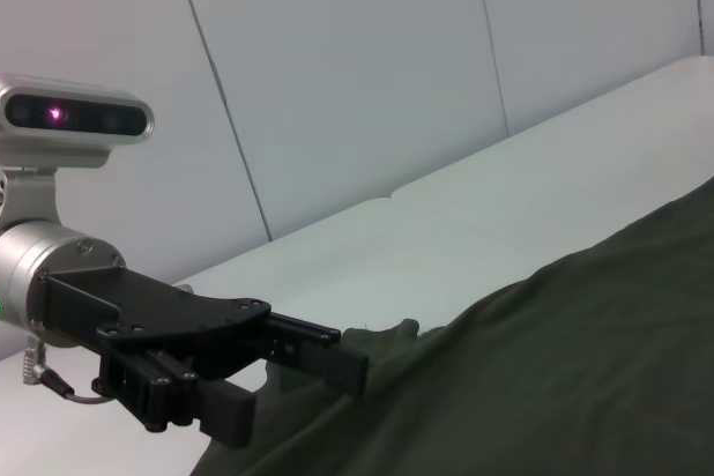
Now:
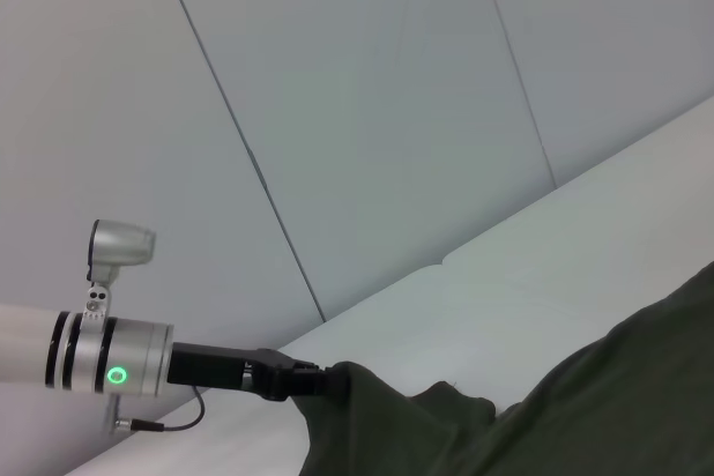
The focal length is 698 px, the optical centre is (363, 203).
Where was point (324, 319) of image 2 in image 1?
[270, 238]
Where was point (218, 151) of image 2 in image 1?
[181, 61]
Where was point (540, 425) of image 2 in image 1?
[460, 348]
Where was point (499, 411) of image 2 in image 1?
[422, 331]
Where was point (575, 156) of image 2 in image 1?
[531, 108]
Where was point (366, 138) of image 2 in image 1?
[331, 65]
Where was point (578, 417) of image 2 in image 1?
[495, 343]
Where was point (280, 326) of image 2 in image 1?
[227, 241]
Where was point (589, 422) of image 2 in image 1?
[505, 348]
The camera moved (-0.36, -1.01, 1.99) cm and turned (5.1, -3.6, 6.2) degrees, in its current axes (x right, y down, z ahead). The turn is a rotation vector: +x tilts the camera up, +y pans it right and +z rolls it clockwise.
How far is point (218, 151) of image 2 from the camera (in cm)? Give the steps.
Match in image 1: (181, 61)
Lens distortion: small
Corrected for the turn = (181, 61) rotated by (-5.1, 3.6, -6.2) degrees = (219, 144)
Shift in y = 144 − 151 = -7 px, too small to triangulate
Depth ≈ 79.3 cm
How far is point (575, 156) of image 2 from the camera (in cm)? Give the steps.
Match in image 1: (531, 108)
Lens distortion: small
Corrected for the turn = (531, 108) rotated by (-5.1, 3.6, -6.2) degrees = (568, 149)
Shift in x = 568 − 575 = -7 px, too small to triangulate
Depth ≈ 99.6 cm
